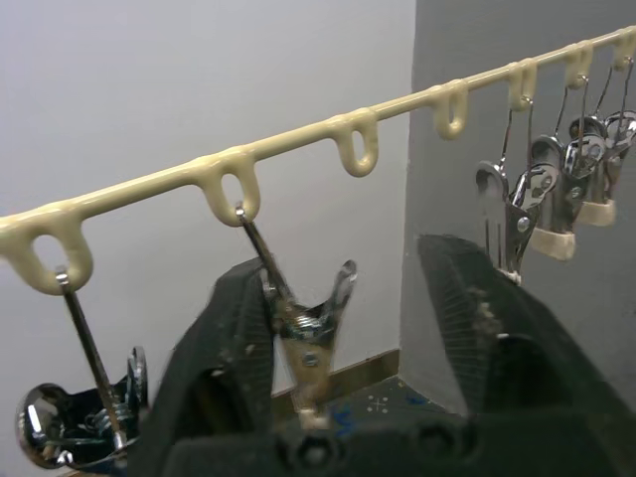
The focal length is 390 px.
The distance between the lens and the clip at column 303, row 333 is 98 mm.
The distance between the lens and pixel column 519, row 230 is 192 mm.
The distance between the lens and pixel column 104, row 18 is 615 mm.
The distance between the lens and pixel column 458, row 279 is 78 mm.
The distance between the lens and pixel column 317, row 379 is 105 mm.
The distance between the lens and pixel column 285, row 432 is 60 mm.
